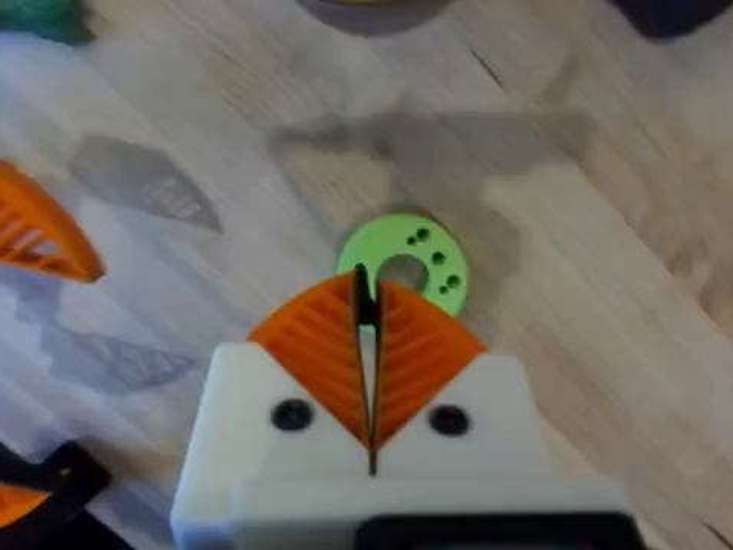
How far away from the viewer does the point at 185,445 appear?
0.431 meters

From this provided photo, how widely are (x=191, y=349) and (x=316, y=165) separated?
0.163 meters

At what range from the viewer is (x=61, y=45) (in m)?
0.354

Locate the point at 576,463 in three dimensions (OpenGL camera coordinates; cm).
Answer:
(16.3, -14.6, -43.7)

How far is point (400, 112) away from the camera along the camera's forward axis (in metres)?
0.368

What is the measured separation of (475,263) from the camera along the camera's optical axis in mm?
396

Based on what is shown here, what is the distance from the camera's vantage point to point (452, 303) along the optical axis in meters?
0.383

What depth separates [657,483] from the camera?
0.441m

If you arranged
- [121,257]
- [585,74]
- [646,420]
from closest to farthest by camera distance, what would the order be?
[585,74]
[121,257]
[646,420]

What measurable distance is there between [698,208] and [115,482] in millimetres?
477

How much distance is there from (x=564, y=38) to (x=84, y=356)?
0.400 meters

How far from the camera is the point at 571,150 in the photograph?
0.376 meters

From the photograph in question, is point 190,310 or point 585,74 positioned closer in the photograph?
point 585,74

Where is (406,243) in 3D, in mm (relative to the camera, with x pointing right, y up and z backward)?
(27, 21, -372)

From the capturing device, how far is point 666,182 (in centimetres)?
38.2

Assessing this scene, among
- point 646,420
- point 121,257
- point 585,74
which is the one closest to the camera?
point 585,74

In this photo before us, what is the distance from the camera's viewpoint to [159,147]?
37.2cm

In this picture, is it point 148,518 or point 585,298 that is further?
point 148,518

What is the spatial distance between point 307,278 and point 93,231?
0.152 meters

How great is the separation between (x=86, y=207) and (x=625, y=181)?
1.213 feet

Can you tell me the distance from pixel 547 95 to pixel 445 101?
0.067 m

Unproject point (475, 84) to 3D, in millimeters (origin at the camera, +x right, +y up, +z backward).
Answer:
(71, 124, -364)
